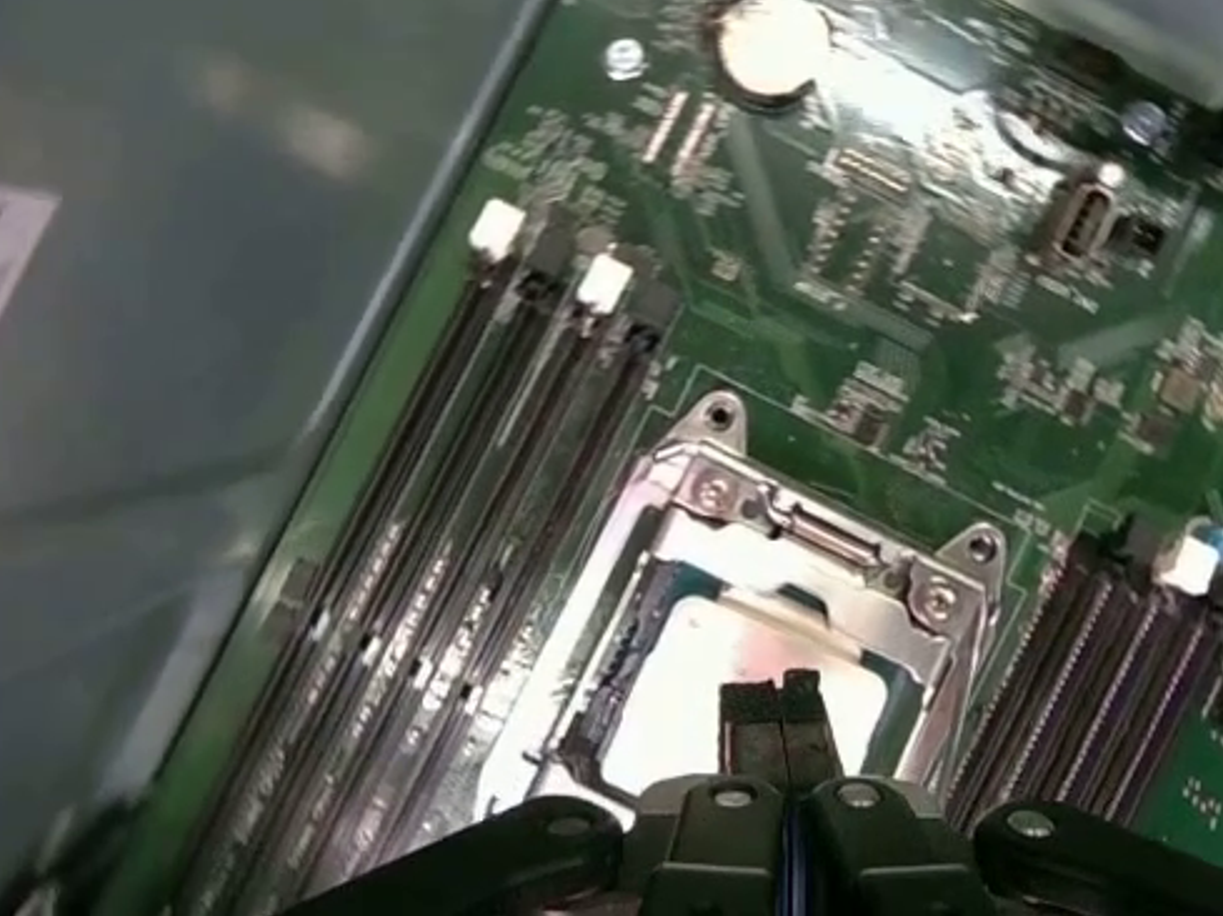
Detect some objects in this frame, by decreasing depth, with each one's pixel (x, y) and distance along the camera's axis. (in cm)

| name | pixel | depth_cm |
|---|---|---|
| black RAM slot | [476, 521] | 18.3 |
| black RAM slot | [516, 581] | 18.3 |
| black RAM slot | [276, 719] | 18.1 |
| black RAM slot | [283, 824] | 18.1 |
| metal CPU socket | [709, 569] | 18.0 |

